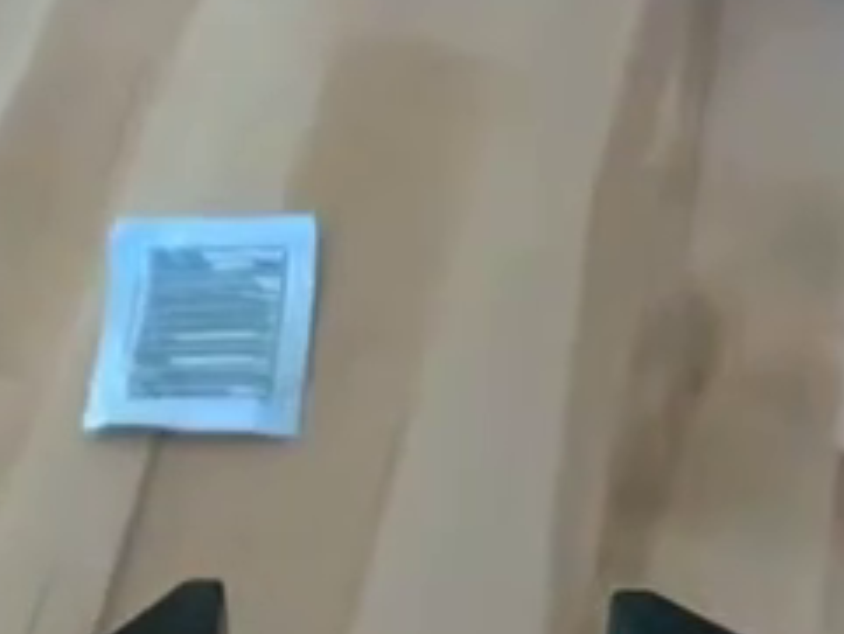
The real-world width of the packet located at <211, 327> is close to 5.2 centimetres.
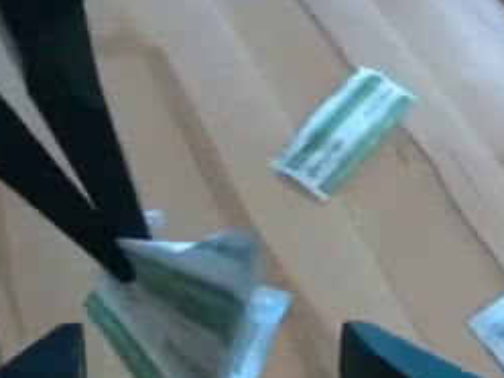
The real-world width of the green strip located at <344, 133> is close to 3.5 centimetres.
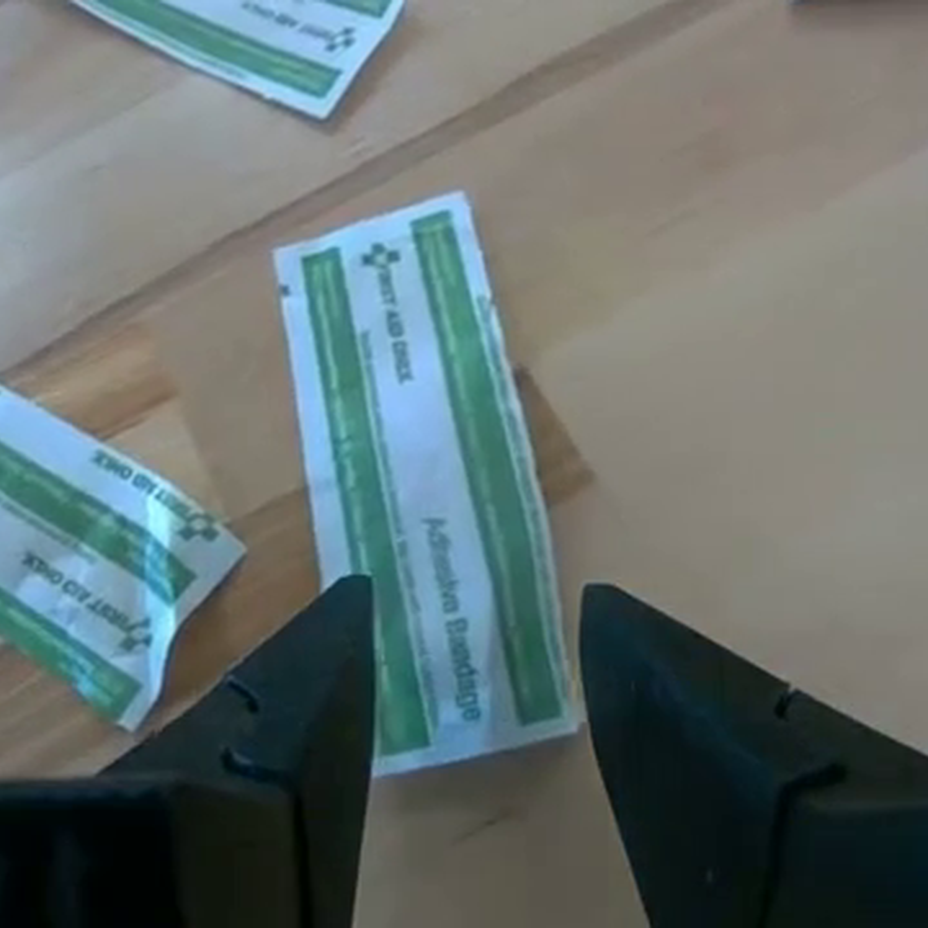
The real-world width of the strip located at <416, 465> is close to 3.5 centimetres.
